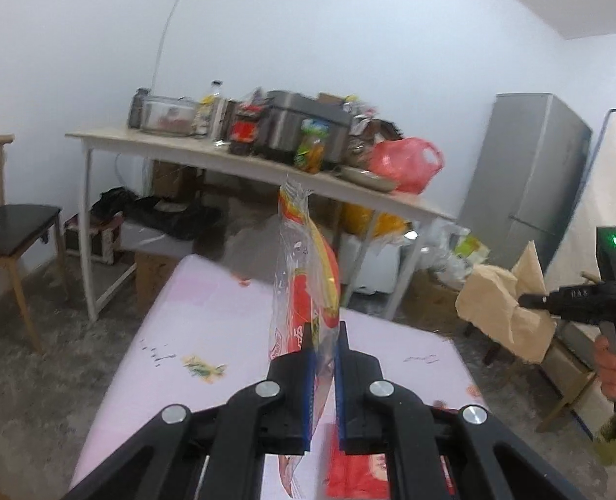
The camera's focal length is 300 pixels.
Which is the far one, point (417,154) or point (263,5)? point (263,5)
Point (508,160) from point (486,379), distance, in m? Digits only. 1.43
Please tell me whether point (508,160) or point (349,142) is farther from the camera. point (508,160)
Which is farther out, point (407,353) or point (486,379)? point (486,379)
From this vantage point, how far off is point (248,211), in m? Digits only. 1.41
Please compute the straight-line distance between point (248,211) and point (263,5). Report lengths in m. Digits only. 1.56
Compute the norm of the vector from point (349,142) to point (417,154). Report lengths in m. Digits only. 0.24
